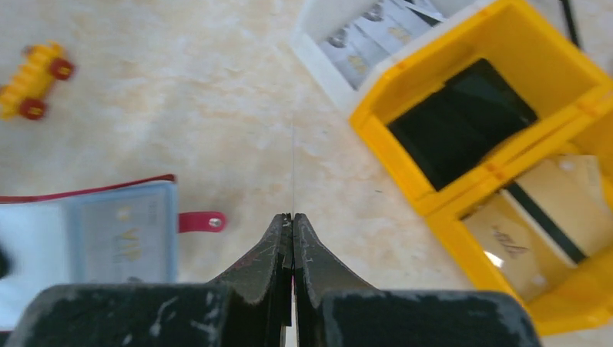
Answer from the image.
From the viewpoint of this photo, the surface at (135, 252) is 26 cm away.
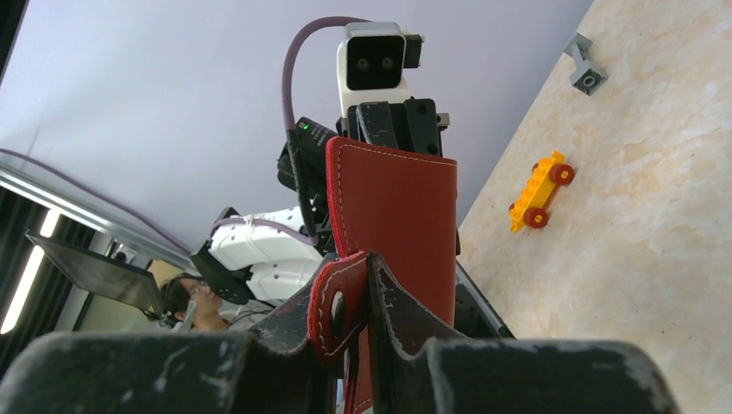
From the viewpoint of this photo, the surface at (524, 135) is 67 cm away.
